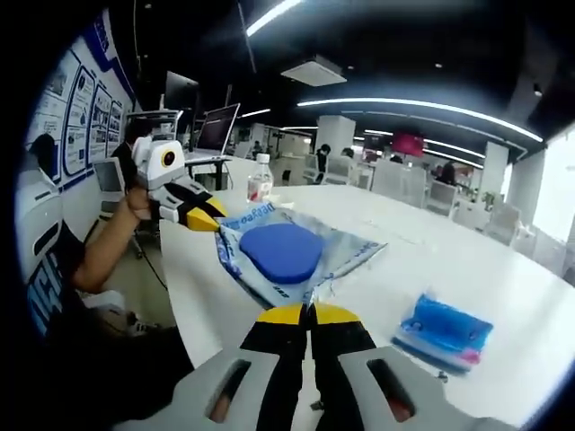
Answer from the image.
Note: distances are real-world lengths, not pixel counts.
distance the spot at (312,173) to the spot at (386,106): 2.73 metres
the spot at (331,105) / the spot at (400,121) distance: 1.92 metres
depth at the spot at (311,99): 4.41 metres
